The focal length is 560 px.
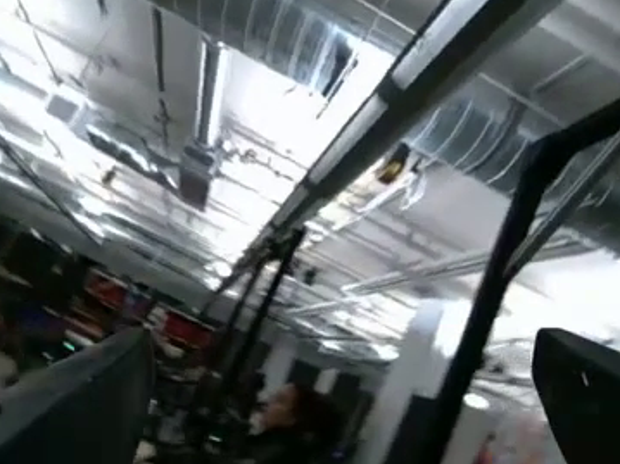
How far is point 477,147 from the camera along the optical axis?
2638 millimetres

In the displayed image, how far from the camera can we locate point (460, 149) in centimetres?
266.0

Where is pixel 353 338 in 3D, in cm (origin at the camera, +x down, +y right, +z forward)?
(110.0, 44.0, 570.2)

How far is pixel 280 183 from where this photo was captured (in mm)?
4852

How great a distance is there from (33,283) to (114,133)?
5.331 ft

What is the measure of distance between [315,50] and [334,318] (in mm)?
3650

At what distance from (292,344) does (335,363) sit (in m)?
0.48

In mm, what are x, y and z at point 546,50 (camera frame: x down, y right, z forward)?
(-768, 1005, 2427)

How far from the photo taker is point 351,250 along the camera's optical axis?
5739 millimetres

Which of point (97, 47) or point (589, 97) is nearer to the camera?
point (589, 97)

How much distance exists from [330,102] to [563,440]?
2.73 m

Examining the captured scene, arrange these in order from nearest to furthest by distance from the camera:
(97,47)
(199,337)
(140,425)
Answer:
(140,425)
(97,47)
(199,337)

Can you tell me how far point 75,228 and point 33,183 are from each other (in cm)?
61.5

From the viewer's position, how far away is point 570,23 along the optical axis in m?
2.07

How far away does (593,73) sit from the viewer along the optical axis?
2425 mm

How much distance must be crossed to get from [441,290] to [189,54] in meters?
3.14

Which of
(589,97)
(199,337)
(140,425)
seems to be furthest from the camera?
(199,337)

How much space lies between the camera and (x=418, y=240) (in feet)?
16.84

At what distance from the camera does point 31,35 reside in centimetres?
436.0

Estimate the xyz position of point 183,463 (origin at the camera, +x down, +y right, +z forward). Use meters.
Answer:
(0.269, -0.146, 0.633)

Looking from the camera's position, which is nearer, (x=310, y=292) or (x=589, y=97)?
(x=589, y=97)

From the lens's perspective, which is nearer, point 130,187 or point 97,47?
point 97,47

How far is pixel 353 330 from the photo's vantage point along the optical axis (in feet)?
18.77
